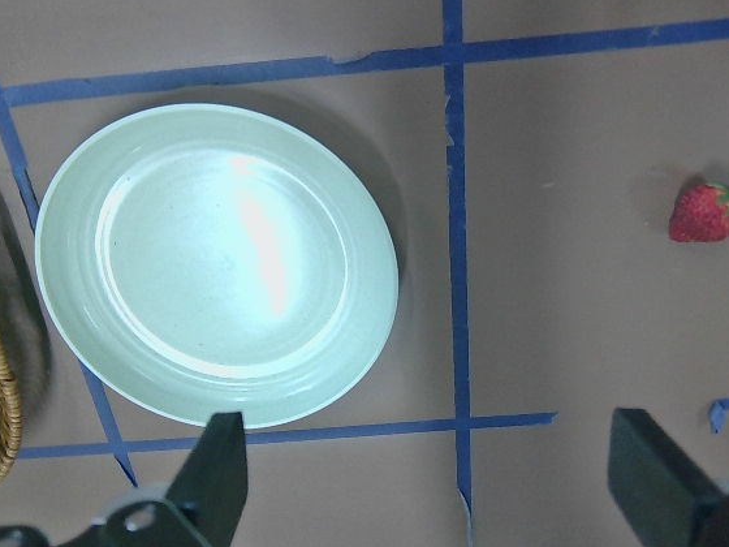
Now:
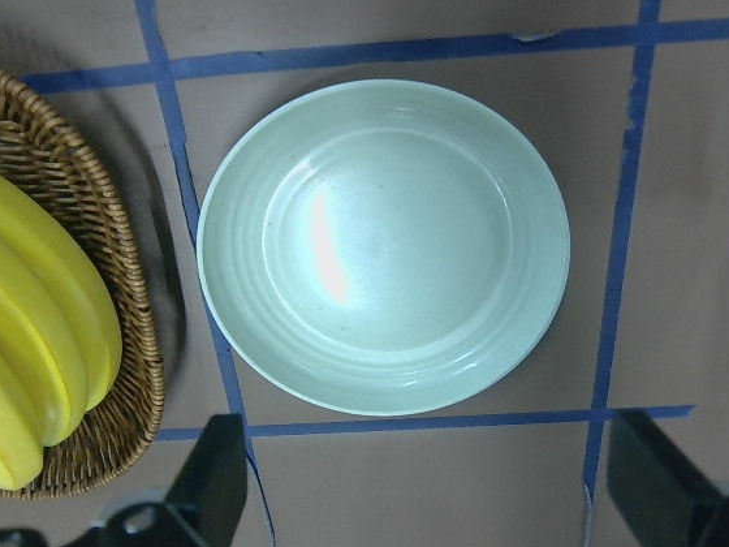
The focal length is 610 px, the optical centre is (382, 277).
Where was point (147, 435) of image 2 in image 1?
[9, 452]
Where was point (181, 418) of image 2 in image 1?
[54, 435]
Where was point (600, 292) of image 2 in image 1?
[447, 303]
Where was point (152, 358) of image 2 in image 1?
[4, 377]
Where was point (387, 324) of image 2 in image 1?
[241, 339]
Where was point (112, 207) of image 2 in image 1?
out of view
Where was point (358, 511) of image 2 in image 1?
[243, 524]
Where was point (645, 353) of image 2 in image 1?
[500, 362]
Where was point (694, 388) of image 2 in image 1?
[554, 395]
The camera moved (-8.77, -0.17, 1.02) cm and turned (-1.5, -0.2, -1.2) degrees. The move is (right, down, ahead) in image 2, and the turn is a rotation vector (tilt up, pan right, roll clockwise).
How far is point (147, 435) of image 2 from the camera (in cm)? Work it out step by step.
Same point in image 1: (9, 452)
Lens distortion: small
Without the rotation = (9, 452) rotated by (1.5, 0.2, 1.2) degrees = (11, 427)
Disparity in x = 11 − 147 = -136 px
Pixels from centre = 11 − 382 = -371 px
Depth = (focal length × move right − pixels from centre × move ahead) ÷ disparity = (610 × (-8.77) − (-371) × 1.02) ÷ (-136) = (-5349.7 − (-378.42)) ÷ (-136) = -4971.28 ÷ (-136) = 36.6 cm
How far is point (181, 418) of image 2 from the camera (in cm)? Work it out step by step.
Same point in image 1: (54, 435)
Lens distortion: small
Without the rotation = (54, 435) rotated by (1.5, 0.2, 1.2) degrees = (56, 411)
Disparity in x = 56 − 181 = -125 px
Pixels from centre = 56 − 382 = -326 px
Depth = (focal length × move right − pixels from centre × move ahead) ÷ disparity = (610 × (-8.77) − (-326) × 1.02) ÷ (-125) = (-5349.7 − (-332.52)) ÷ (-125) = -5017.18 ÷ (-125) = 40.1 cm
